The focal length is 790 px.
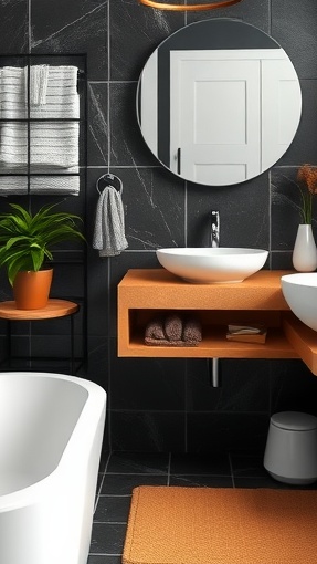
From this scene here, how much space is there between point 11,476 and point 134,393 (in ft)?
3.39

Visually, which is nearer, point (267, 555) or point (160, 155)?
point (267, 555)

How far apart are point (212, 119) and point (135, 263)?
744mm

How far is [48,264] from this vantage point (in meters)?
3.57

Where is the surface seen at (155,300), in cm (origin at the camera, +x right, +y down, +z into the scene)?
(-1, 7, 310)

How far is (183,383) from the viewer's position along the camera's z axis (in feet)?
12.3

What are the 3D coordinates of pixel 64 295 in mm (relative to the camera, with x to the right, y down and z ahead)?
(-435, 61, 3691)

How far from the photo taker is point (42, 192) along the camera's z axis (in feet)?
11.6

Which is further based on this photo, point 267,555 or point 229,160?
point 229,160

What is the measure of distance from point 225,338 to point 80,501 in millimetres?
1350

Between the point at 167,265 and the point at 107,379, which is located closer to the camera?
the point at 167,265

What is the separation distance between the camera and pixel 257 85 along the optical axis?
3.52 meters

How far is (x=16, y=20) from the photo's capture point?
356 centimetres

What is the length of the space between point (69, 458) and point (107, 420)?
173 centimetres

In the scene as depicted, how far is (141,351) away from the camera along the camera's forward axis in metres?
3.16

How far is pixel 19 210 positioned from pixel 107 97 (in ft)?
2.21

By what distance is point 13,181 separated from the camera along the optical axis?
3552 millimetres

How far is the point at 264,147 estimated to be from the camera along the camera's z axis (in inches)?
139

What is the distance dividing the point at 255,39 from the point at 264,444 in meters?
1.84

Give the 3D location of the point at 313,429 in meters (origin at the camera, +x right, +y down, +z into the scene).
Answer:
(0.63, 0.60, 3.35)

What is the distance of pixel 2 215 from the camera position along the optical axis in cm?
363
